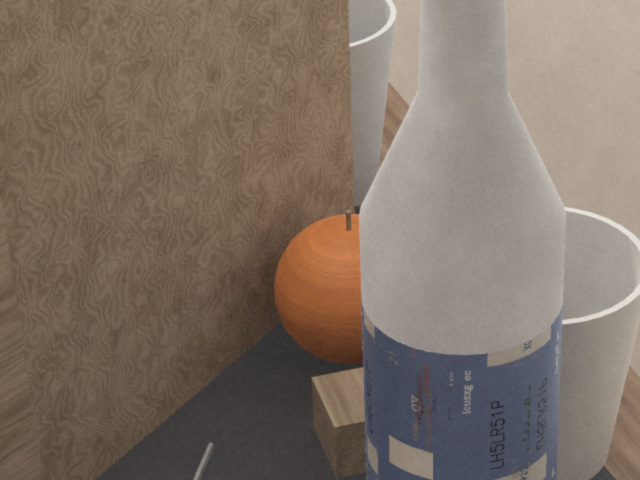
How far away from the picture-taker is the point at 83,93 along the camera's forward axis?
2.678ft

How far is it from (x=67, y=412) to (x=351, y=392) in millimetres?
129

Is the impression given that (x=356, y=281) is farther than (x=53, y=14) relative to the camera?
Yes

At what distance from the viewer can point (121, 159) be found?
0.85 metres

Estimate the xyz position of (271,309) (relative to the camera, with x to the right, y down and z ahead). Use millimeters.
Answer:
(-24, 34, 992)

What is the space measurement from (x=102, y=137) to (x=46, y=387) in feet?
0.36

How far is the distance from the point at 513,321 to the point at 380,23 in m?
0.38

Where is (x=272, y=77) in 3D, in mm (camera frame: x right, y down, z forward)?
(-22, -76, 930)

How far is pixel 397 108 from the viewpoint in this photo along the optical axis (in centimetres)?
118.4

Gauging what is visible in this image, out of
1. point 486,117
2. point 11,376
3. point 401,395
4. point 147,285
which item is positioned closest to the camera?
point 486,117

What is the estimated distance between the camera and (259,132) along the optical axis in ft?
3.07

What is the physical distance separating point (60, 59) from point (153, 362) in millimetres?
178

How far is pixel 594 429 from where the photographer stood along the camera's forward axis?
871 millimetres

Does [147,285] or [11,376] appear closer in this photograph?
[11,376]

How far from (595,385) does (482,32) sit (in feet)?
0.74

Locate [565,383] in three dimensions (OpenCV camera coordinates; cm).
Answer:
(10.3, 6.0, 84.4)

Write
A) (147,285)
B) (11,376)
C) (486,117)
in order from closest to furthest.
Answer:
1. (486,117)
2. (11,376)
3. (147,285)

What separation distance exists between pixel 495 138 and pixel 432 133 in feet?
0.07

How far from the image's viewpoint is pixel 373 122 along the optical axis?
3.494 ft

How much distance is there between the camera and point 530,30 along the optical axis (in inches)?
63.96

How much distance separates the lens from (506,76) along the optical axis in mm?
699

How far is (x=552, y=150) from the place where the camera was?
5.369ft
